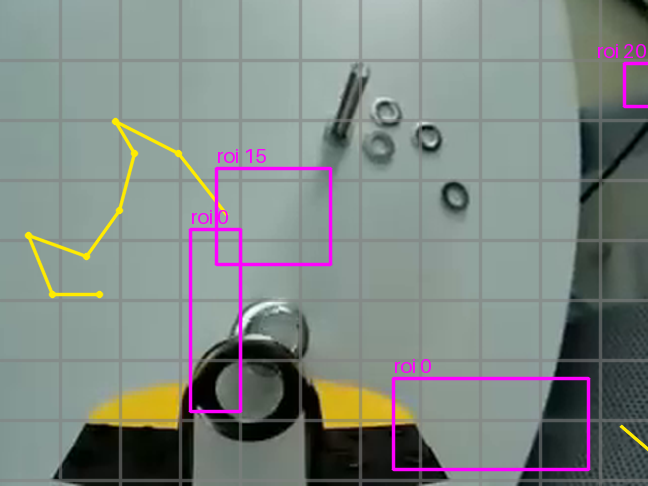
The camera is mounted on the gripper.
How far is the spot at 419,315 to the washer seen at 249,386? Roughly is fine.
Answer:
The distance is about 9 cm.
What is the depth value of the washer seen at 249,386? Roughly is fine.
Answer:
It's about 20 cm away.
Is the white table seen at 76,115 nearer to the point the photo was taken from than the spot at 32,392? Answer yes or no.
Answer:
no
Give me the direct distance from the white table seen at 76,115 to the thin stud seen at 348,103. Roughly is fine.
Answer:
Close to 16 cm.
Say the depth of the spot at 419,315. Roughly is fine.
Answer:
Looks like 22 cm.
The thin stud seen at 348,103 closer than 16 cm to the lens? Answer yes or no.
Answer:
no
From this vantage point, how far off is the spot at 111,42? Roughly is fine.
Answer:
It's 23 cm away.
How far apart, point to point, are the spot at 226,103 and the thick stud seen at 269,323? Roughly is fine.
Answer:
Roughly 13 cm in a straight line.
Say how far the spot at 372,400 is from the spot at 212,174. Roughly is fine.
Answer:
Just about 16 cm.
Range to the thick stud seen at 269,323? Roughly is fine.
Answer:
20 cm or so.
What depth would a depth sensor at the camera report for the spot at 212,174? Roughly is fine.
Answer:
Roughly 22 cm.
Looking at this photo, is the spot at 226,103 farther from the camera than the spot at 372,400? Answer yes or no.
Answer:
yes
